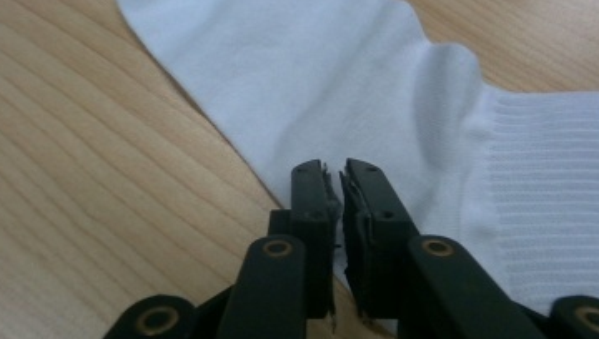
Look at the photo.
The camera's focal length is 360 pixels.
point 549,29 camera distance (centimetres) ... 13.9
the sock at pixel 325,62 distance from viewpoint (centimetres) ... 13.6
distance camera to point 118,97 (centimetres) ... 13.3
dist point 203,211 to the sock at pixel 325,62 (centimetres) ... 7.0
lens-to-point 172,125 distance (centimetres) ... 12.9
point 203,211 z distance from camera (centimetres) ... 11.8
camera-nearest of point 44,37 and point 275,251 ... point 275,251
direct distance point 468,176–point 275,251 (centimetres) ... 8.0
